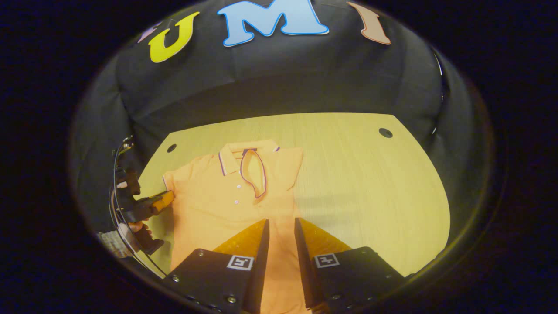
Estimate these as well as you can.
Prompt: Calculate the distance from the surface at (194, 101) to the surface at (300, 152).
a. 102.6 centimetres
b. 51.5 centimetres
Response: b

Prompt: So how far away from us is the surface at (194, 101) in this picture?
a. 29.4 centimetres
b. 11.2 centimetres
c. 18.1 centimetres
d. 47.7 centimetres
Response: d

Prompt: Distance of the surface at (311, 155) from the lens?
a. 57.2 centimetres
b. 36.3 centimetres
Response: b

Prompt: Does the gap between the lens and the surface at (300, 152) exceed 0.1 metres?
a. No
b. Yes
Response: b

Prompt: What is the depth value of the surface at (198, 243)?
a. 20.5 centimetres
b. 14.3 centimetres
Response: a

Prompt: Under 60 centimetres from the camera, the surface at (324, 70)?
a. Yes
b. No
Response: a

